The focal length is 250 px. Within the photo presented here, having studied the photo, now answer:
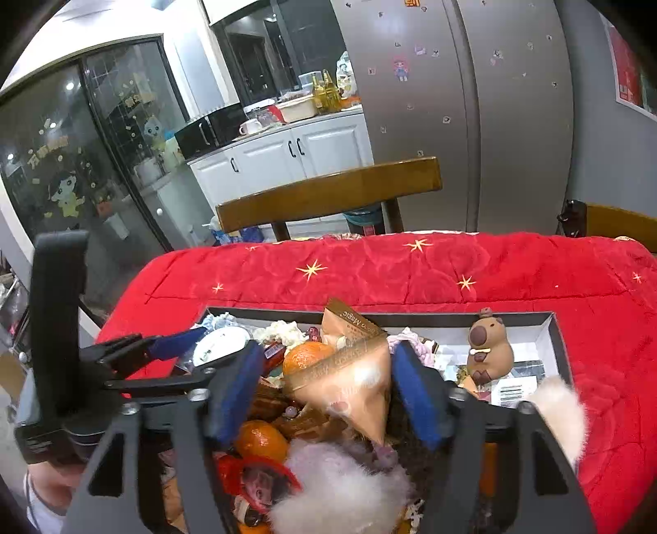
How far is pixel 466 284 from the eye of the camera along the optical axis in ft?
0.722

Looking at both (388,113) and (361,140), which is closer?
(388,113)

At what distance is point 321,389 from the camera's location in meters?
0.107

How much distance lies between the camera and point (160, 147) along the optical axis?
1358 mm

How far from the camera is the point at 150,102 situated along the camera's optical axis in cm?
114.1

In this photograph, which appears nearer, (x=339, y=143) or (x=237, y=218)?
(x=237, y=218)

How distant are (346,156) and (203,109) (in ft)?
4.124

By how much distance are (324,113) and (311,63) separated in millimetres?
492

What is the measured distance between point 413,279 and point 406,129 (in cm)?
81.9

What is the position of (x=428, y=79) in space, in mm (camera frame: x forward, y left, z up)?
(629, -351, 705)

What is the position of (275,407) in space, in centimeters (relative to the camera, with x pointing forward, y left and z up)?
(13.3, 3.1, -7.5)

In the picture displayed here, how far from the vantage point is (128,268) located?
129.1cm

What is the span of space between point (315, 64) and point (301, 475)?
6.568 ft

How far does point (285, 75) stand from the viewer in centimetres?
138.5

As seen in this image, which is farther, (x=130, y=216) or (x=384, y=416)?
(x=130, y=216)

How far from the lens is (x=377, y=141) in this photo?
863 mm

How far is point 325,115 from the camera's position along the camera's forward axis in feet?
4.208
